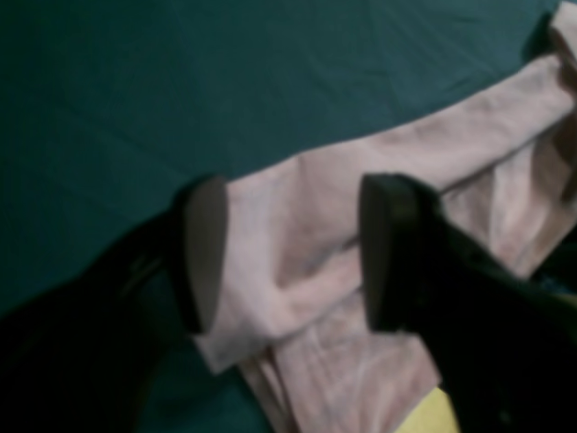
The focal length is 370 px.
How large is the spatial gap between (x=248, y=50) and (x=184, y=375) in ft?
0.542

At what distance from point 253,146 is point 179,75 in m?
0.047

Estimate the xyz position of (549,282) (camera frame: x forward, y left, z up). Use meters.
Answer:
(1.091, -0.798, -0.203)

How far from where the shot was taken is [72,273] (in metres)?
0.155

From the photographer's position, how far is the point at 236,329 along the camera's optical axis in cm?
16.0

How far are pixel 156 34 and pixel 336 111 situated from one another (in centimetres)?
10.6

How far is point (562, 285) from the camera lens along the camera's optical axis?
3.487 feet

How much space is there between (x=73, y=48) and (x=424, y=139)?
0.207 m

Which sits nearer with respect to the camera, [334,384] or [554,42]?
[334,384]

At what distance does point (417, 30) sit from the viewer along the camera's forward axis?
0.270 meters

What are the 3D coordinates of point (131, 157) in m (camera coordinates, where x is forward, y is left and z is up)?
(0.167, 0.068, 0.026)

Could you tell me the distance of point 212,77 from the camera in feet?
0.612

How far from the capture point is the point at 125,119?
0.545 feet

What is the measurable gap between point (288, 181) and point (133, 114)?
79 millimetres

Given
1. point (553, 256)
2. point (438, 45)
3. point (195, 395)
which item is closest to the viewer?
point (195, 395)

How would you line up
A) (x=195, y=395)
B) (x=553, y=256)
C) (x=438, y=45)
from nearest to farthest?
(x=195, y=395), (x=438, y=45), (x=553, y=256)

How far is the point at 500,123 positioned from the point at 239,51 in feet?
0.713

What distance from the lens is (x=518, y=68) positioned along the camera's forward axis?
1.130ft

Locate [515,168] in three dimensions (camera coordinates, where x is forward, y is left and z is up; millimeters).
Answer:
(334, -208, 44)

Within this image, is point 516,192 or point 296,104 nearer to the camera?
point 296,104

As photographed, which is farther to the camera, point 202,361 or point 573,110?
point 573,110

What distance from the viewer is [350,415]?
0.224 m

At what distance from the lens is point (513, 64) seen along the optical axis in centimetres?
34.0
